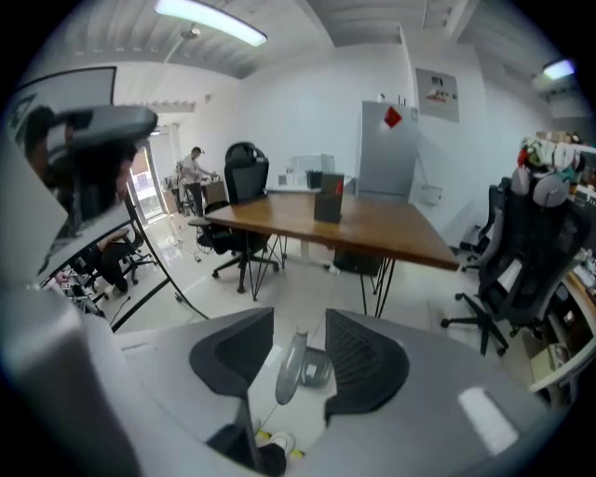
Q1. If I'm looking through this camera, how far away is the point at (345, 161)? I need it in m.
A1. 1.65m

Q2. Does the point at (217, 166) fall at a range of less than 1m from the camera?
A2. no

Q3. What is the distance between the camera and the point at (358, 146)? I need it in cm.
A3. 128cm

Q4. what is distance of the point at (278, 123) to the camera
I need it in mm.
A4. 1744mm

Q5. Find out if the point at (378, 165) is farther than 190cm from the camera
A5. no

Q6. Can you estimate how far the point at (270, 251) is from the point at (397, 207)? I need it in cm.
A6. 129cm

